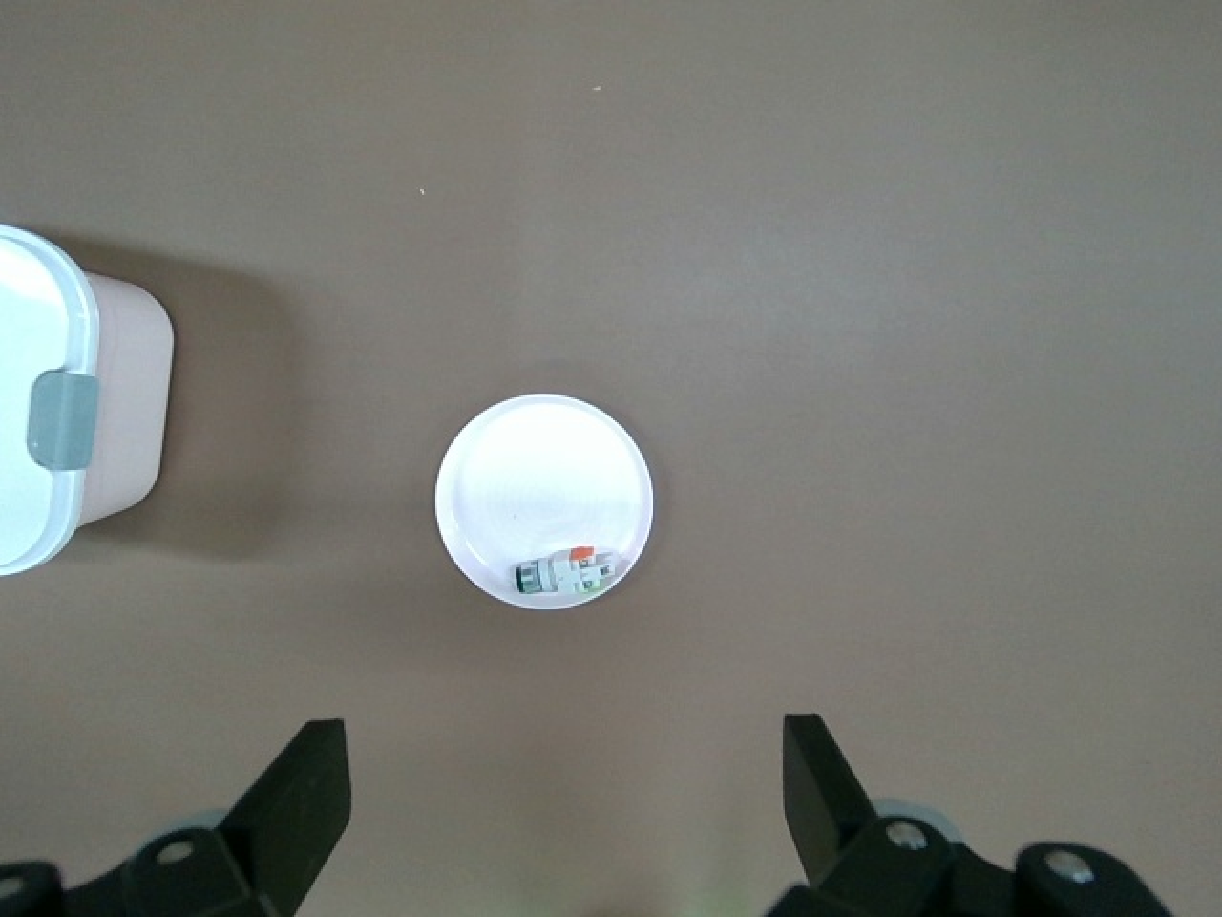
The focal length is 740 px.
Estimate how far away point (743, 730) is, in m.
0.663
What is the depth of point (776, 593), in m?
0.648
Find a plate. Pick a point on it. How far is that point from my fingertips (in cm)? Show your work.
Where the fingertips would meet: pixel (566, 730), depth ≈ 16.4 cm
Plate: pixel (541, 478), depth ≈ 63.7 cm
Forward = object depth - fingertip depth = 63.7 - 16.4 = 47.3 cm
Right of the fingertips ≈ -5.3 cm
Down from the fingertips ≈ -4.5 cm
Straight-line distance = √(forward² + right² + down²) = √(47.3² + (-5.3)² + (-4.5)²) = 47.8 cm
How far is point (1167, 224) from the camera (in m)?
0.606
